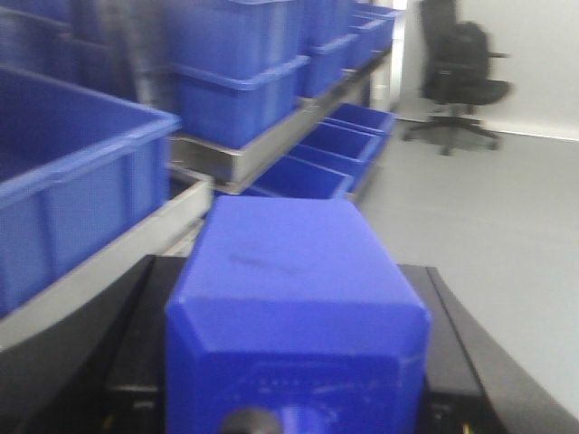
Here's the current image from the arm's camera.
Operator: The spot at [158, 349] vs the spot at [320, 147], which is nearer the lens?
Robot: the spot at [158, 349]
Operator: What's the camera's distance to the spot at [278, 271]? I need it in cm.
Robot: about 8.7 centimetres
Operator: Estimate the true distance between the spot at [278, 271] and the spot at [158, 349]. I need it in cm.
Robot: about 2.6 centimetres
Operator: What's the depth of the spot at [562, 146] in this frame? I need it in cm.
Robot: about 306.1 centimetres
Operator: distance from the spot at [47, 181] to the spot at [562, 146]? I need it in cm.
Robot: about 337.0 centimetres
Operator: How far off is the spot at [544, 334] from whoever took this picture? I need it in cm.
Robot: about 147.9 centimetres
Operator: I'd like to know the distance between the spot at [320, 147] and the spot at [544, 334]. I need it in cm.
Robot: about 124.8 centimetres
